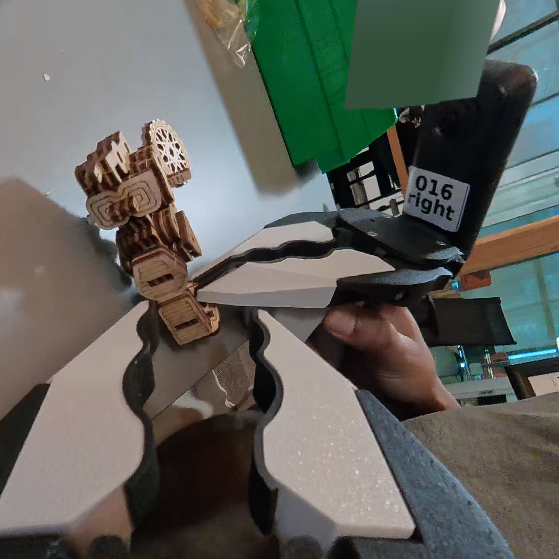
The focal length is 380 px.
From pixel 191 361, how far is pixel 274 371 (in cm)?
8.5

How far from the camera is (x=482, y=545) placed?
0.061 meters

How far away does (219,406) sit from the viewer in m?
0.184

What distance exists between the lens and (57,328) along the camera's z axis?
11.1 centimetres

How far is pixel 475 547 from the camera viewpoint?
0.199ft

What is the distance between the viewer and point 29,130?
0.419 ft

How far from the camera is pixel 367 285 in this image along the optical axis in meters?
0.189

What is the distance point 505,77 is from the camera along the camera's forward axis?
0.684 feet

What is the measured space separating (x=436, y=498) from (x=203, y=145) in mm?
235

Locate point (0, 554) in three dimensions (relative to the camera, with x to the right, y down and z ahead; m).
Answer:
(-0.043, 0.042, 0.045)

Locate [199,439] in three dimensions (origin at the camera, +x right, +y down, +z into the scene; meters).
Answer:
(-0.036, 0.073, 0.157)

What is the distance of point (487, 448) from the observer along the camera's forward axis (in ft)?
0.763

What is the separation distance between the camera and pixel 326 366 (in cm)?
10.2

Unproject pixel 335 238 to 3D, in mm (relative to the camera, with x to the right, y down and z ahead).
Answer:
(28, -19, 230)
